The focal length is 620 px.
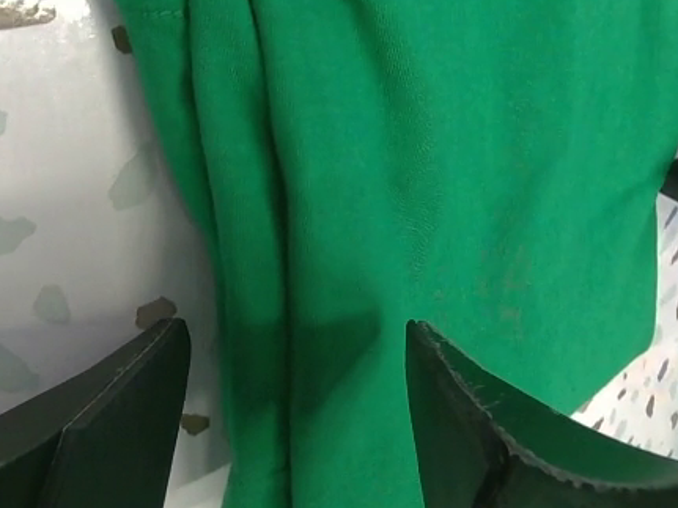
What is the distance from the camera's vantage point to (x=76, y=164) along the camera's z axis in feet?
0.408

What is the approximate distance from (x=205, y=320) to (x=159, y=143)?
0.047 metres

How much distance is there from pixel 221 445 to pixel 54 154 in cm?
9.3

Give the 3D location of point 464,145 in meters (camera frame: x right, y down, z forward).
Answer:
(0.034, -0.029, 0.164)

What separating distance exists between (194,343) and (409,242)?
6.1 cm

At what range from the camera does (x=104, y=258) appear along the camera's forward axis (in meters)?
0.134

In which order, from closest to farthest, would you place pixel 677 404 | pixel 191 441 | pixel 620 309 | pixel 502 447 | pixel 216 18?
pixel 502 447, pixel 216 18, pixel 191 441, pixel 620 309, pixel 677 404

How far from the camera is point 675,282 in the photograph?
37.9 centimetres

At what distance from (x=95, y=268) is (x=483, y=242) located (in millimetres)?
108

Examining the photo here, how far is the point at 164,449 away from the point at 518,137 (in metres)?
0.129

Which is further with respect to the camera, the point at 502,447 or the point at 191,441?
the point at 191,441

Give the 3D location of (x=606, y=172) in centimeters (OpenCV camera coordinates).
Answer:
(9.8, -3.0, 22.5)

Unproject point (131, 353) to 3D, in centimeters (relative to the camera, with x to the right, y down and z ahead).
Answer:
(-3.9, 1.9, 11.6)

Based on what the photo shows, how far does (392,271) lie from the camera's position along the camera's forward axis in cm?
15.6

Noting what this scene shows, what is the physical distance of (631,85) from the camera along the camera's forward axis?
0.728 feet

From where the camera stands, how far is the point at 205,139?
0.124 meters

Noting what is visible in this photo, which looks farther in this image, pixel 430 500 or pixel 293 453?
pixel 293 453

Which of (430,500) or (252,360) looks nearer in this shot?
(430,500)

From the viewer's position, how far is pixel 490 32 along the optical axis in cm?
16.5

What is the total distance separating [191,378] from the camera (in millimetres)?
159

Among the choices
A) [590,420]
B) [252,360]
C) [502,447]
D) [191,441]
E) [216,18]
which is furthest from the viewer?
[590,420]

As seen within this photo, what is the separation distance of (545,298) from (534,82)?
7.5 centimetres

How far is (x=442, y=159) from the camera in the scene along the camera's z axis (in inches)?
6.20
